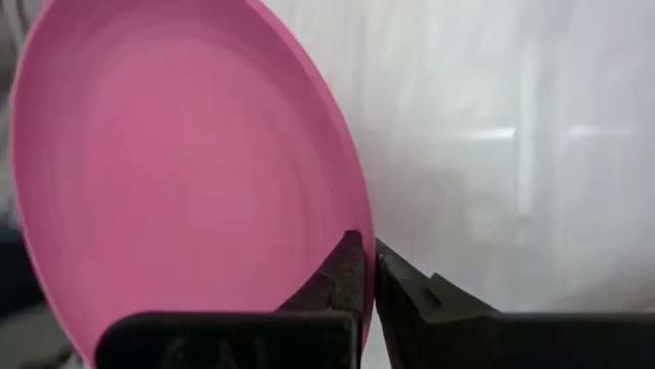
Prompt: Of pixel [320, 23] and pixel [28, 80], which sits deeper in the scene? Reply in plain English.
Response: It would be pixel [320, 23].

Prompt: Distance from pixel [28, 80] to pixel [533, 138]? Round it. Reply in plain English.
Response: About 23 centimeters, straight-line.

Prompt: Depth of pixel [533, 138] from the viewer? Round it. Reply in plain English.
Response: Approximately 15 centimeters.

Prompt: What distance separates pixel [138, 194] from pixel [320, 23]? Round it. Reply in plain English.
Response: Somewhere around 13 centimeters.

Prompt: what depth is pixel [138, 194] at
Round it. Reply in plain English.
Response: It's 16 centimeters away.

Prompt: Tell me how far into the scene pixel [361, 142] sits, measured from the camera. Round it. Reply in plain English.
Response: Roughly 18 centimeters.

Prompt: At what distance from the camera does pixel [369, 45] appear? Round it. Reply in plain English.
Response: Its depth is about 18 centimeters.

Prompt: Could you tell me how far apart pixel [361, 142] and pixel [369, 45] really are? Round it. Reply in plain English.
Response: Roughly 5 centimeters in a straight line.

